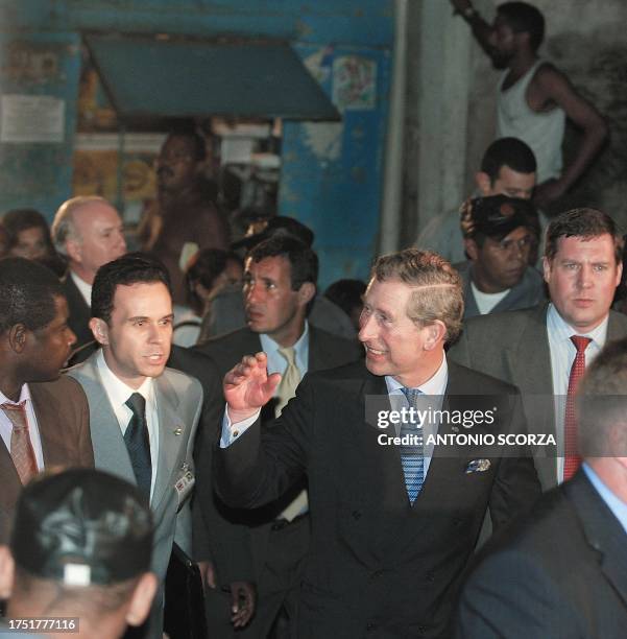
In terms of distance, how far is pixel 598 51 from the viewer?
8.79 m

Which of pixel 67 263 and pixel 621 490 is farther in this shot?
pixel 67 263

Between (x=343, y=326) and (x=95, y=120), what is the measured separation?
335 cm

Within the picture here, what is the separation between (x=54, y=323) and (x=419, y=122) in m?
5.73

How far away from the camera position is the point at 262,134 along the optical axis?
943cm

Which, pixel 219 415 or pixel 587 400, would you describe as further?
pixel 219 415

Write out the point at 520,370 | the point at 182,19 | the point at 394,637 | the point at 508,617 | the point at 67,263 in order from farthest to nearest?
the point at 182,19
the point at 67,263
the point at 520,370
the point at 394,637
the point at 508,617

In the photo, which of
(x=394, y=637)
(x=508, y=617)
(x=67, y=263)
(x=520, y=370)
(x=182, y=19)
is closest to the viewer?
(x=508, y=617)

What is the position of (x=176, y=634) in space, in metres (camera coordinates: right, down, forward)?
(-0.47, 1.08, 4.62)

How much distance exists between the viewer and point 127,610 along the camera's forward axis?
253 cm

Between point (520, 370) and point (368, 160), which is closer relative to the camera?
point (520, 370)

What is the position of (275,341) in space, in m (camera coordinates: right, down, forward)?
(-0.16, 0.10, 5.77)

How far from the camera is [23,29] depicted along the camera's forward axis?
9031 millimetres

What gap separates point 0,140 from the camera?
29.5 ft

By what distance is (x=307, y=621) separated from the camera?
163 inches

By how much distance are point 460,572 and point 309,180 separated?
5.71 metres

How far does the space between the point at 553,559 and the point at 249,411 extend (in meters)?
1.32

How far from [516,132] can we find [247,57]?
2.21m

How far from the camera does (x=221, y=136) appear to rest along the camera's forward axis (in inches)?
367

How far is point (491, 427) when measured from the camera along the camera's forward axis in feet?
14.1

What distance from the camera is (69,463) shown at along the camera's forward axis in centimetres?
403

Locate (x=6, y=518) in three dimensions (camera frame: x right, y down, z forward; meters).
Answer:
(-0.87, 0.56, 3.81)

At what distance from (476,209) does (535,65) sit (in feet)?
6.90
